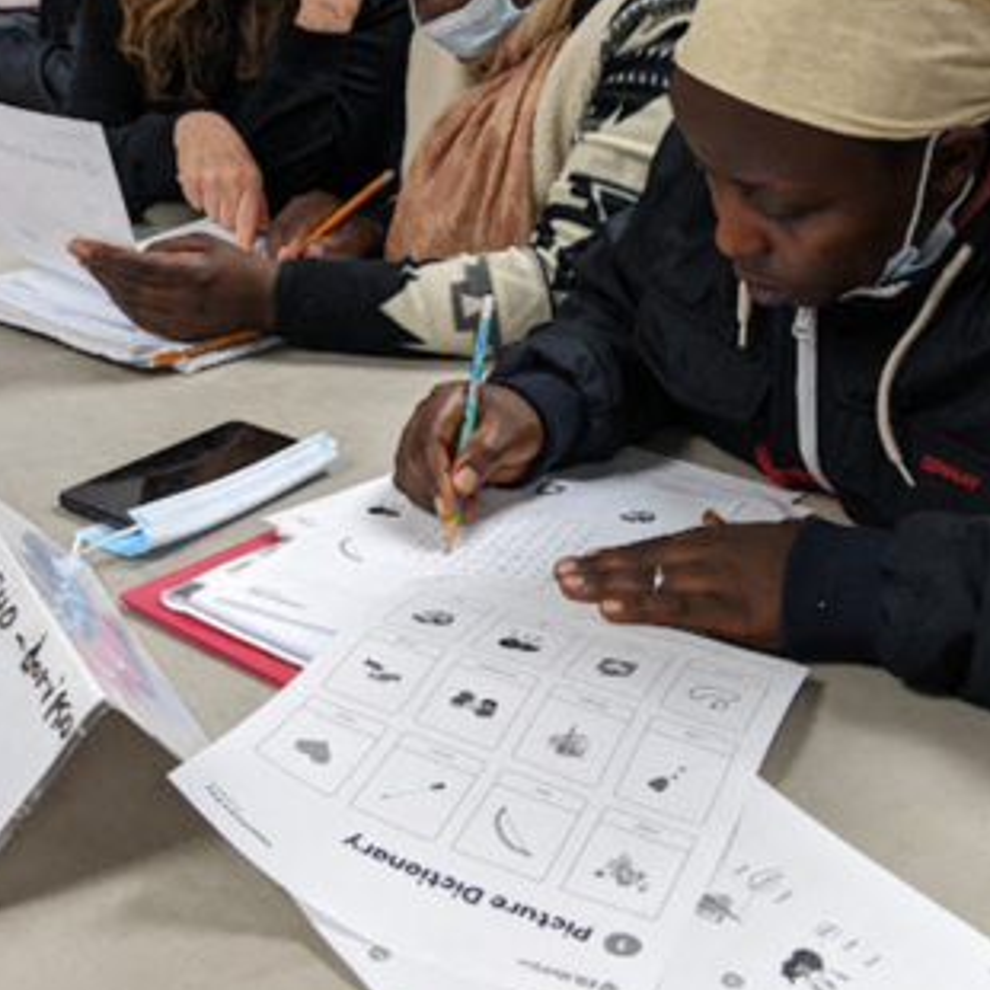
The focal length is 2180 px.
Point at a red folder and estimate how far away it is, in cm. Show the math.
Position in the image: (199, 627)
Endpoints: (158, 579), (295, 675)
Apparent size = √((295 − 158)² + (675 − 579)²) = 167 px
Actual size ≈ 9.1 cm
Distance = focal length × actual size / apparent size = 2180 × 9.1 / 167 = 118.8 cm
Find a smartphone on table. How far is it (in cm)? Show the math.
Position in the image: (170, 471)
Endpoints: (65, 509), (285, 435)
Apparent size = √((285 − 65)² + (509 − 435)²) = 232 px
Actual size ≈ 14.2 cm
Distance = focal length × actual size / apparent size = 2180 × 14.2 / 232 = 133.4 cm
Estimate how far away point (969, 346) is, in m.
1.151
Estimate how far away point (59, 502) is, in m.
1.316
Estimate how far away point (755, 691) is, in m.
1.087
